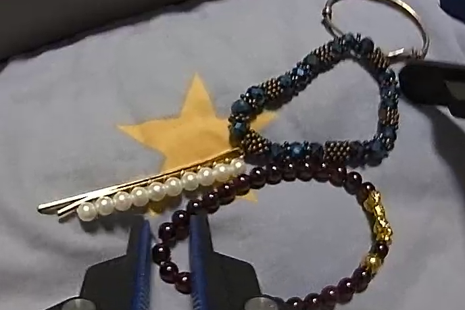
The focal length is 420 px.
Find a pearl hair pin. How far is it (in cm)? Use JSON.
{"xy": [169, 186], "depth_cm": 12.5}
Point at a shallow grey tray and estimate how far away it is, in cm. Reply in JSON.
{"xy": [34, 11], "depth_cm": 15.9}
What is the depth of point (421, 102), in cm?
13.8
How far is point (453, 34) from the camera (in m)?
0.157
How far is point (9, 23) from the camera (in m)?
0.158
